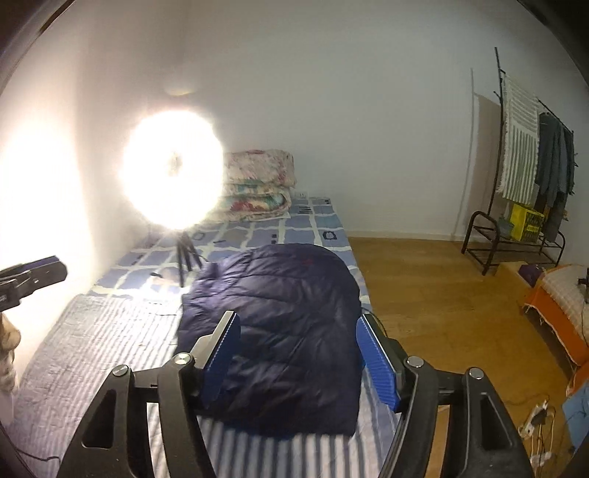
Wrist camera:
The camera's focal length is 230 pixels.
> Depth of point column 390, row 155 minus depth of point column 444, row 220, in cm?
-20.9 centimeters.
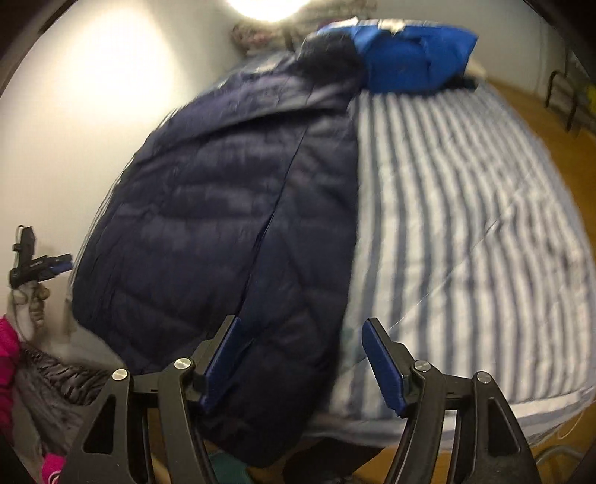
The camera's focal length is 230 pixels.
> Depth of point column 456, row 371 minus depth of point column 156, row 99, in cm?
-42.2 centimeters.
